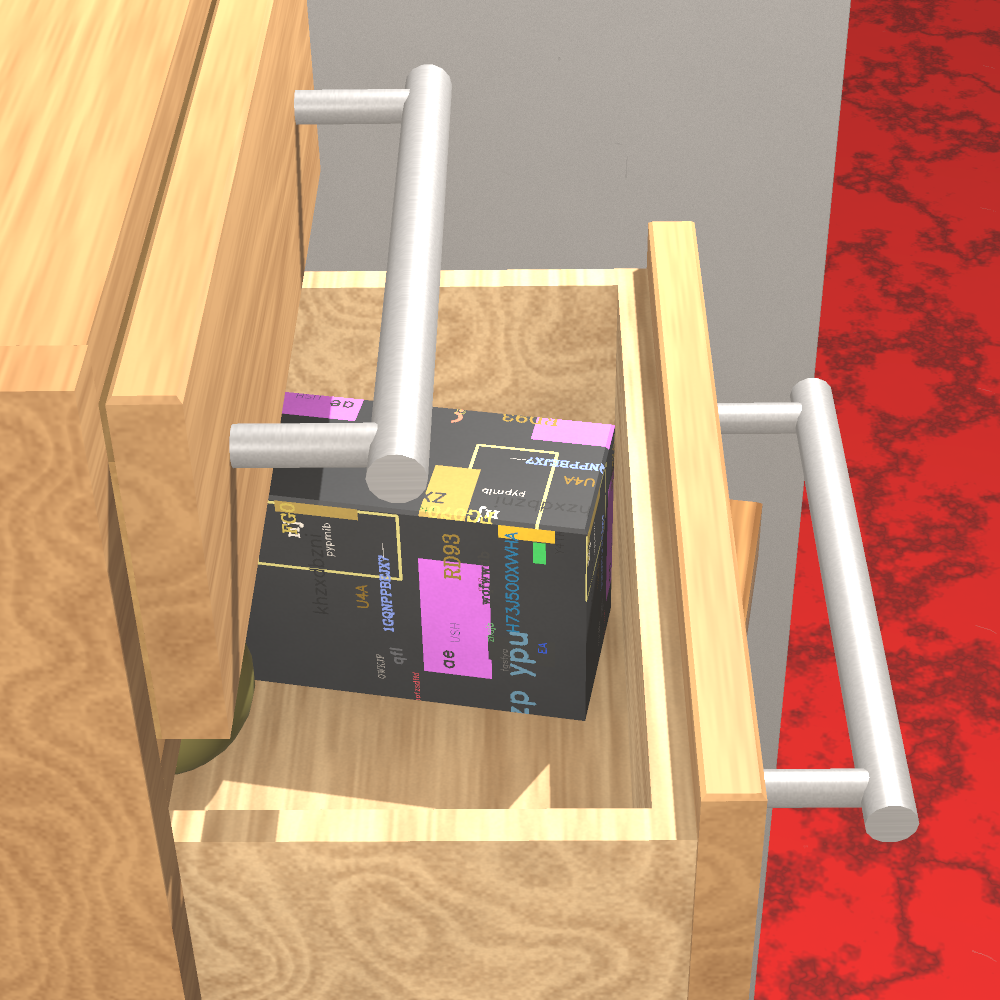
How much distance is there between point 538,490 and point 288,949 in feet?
0.395

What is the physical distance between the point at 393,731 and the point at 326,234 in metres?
0.565

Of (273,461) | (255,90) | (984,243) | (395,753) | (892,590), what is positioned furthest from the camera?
(984,243)

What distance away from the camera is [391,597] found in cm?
47.1

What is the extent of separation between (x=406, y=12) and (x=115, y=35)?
1.856ft

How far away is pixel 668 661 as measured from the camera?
0.414 m

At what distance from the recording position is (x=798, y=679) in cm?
166.9

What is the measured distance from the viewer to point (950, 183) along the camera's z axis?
2297 mm

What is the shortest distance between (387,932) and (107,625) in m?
0.107

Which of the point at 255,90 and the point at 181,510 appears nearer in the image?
the point at 181,510

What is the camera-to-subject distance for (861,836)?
1534 millimetres

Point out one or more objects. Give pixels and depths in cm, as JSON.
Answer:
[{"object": "box", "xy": [443, 567], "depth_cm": 46.2}]

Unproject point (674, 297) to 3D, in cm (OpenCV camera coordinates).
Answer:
(4.3, -5.0, 49.6)

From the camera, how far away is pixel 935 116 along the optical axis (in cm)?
242.2

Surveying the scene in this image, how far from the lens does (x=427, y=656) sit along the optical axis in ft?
1.577

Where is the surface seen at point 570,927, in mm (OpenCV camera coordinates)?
(14, 83, 392)

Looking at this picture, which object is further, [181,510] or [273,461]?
[273,461]

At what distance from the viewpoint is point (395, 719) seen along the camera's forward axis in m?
0.487
